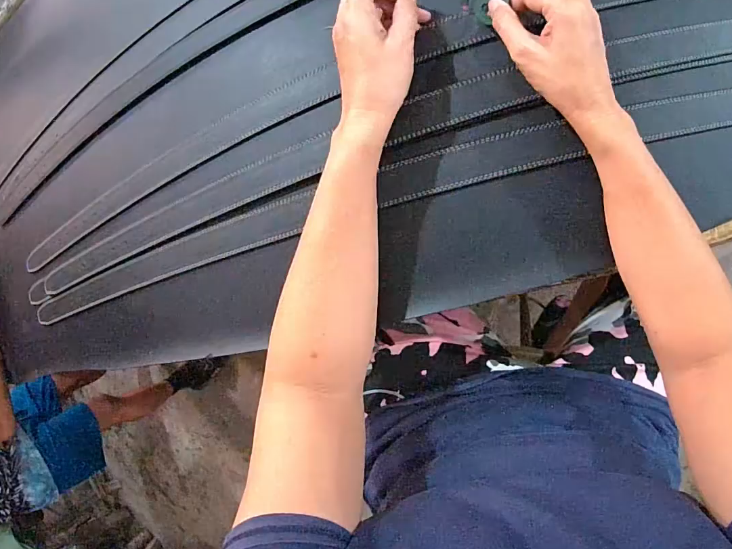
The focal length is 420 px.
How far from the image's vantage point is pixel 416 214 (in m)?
0.320

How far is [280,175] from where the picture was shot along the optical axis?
0.344 m

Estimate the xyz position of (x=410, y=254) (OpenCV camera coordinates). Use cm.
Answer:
(3.5, -1.6, 32.7)

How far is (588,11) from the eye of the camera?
21.2cm

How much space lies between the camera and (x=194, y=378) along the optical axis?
1447 millimetres

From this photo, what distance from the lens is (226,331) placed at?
379 millimetres

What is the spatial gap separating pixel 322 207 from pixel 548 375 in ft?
0.896

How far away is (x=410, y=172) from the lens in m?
0.315

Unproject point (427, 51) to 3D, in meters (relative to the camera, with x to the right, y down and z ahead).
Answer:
(0.044, -0.179, 0.299)

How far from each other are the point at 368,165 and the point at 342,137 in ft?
0.092

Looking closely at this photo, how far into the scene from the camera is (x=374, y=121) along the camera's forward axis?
11.02 inches

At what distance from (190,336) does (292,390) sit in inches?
6.27

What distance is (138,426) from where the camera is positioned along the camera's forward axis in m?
1.659

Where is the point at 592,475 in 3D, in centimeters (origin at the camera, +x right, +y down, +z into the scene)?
(15.7, 15.2, 24.6)

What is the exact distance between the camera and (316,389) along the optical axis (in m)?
0.290

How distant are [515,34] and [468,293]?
0.200 metres

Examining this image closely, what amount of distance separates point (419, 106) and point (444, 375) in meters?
0.257
